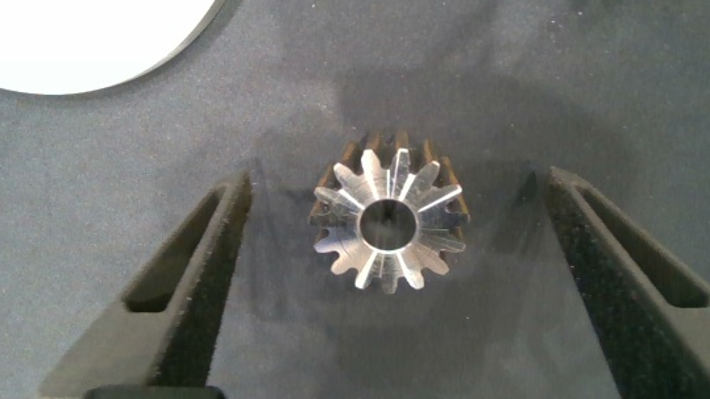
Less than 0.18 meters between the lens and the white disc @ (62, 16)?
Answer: Yes.
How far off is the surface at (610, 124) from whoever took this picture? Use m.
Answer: 0.121
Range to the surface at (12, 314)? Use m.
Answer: 0.169
